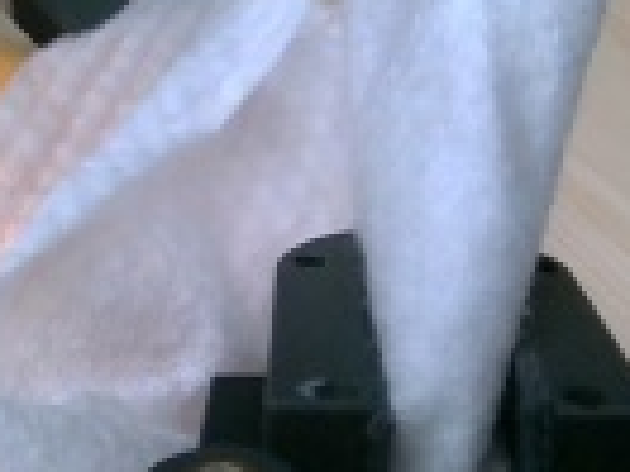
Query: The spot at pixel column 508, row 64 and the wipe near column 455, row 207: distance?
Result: 0.5 inches
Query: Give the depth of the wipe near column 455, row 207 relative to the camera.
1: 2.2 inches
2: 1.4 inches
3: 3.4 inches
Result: 3
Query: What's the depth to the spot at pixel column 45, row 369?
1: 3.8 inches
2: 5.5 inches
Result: 1
